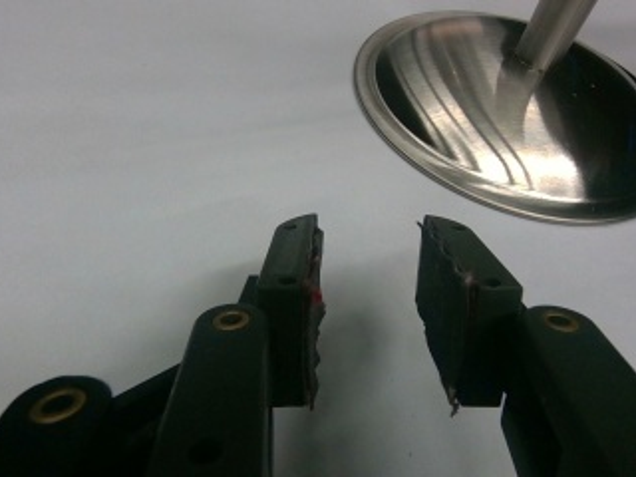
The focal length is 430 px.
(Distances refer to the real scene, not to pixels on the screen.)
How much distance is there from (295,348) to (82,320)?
7.0 centimetres

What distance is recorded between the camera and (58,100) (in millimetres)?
165

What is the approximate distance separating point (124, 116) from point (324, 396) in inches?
4.96

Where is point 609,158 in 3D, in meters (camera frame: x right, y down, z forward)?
(0.117, -0.032, 0.169)

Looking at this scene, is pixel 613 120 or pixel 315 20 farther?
pixel 315 20

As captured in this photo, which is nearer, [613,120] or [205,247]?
[205,247]

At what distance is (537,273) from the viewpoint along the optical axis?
13.7cm

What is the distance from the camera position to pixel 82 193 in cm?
14.0

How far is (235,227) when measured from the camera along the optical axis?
13.7cm

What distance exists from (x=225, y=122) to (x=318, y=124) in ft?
0.12

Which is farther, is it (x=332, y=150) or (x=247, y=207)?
(x=332, y=150)

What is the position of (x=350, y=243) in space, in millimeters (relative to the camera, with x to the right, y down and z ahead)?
(10, 2, 138)

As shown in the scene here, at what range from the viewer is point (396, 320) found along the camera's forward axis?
123 millimetres

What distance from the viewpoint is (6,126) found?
0.507 feet

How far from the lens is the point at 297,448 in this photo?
101mm

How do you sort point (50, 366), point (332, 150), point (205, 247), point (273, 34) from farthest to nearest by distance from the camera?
point (273, 34) > point (332, 150) > point (205, 247) > point (50, 366)

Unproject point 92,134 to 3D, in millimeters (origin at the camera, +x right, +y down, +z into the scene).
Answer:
(-81, -37, 156)

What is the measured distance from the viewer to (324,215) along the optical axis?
0.471 feet

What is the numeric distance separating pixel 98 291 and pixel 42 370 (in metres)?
0.02

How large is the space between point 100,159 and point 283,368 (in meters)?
0.11

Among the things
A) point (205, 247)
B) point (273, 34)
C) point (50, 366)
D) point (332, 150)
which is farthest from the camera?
point (273, 34)

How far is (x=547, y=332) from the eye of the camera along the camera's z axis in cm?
6.0

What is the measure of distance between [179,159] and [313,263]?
8.8cm
